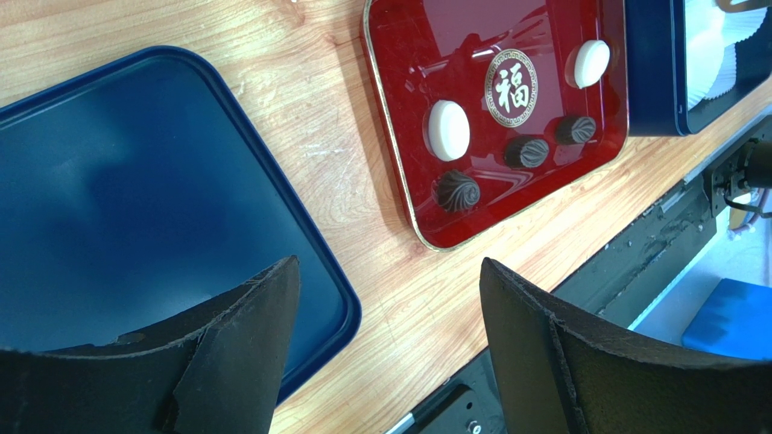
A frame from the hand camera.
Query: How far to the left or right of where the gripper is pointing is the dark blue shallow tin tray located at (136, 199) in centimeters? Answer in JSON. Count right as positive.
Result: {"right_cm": -11.8}
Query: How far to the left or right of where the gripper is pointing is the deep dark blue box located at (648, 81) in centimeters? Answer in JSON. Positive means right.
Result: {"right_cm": 21.4}
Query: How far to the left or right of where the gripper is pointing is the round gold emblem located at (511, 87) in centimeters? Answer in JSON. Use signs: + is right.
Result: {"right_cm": 8.8}
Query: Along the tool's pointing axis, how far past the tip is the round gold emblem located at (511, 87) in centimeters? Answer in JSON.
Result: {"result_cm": 18.0}
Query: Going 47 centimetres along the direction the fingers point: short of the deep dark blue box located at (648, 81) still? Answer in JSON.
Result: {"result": false}
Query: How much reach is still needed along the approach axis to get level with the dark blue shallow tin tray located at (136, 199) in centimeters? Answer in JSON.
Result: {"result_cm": 4.1}
